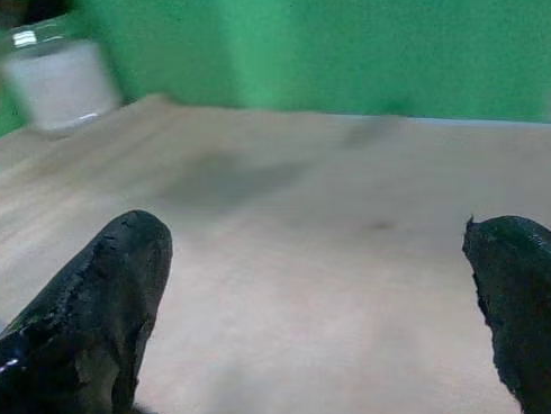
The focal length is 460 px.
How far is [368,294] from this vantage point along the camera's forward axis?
0.28 meters

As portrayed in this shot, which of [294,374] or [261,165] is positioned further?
[261,165]

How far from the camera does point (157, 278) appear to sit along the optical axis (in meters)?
0.09

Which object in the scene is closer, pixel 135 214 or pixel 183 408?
pixel 135 214

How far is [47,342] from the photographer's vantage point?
0.06 metres

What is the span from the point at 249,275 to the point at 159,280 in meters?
0.22

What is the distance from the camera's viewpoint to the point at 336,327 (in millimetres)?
262

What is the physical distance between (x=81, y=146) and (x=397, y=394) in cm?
47.1

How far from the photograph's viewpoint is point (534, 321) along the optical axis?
0.07 m

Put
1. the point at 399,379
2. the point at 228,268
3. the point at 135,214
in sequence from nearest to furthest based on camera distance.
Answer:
1. the point at 135,214
2. the point at 399,379
3. the point at 228,268

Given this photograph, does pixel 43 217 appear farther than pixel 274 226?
Yes

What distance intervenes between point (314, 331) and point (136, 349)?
7.71 inches

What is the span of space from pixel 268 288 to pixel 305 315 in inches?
1.40

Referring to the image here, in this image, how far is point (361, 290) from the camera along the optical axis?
0.28 meters

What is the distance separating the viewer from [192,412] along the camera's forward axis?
0.776ft

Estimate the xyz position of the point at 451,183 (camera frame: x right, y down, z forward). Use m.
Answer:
(0.140, -0.018, 0.357)

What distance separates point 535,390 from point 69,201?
17.65 inches

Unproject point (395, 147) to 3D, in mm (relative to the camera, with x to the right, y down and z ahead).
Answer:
(111, -55, 418)

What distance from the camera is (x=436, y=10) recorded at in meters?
0.38

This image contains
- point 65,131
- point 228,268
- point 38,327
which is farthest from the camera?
point 65,131

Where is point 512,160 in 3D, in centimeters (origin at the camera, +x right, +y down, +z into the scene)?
(19.5, -3.8, 36.6)

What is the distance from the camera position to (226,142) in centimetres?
49.6

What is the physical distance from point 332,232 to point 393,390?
0.440 ft
